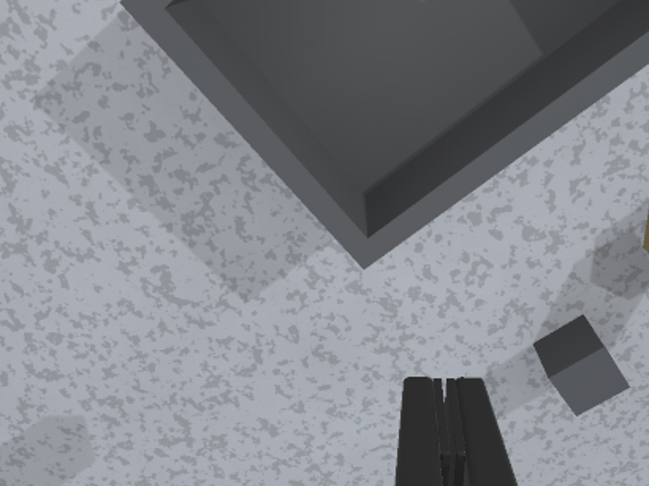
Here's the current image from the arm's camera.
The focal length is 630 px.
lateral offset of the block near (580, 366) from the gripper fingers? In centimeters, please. Right 5.9 cm.
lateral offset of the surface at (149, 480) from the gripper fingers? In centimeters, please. Left 11.5 cm.
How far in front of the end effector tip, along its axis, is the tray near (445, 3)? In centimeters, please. ~11.1 cm.
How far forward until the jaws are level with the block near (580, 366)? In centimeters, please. ~9.6 cm.
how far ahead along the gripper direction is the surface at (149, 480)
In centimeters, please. ~11.1 cm.
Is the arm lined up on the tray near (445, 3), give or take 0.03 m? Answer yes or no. No.
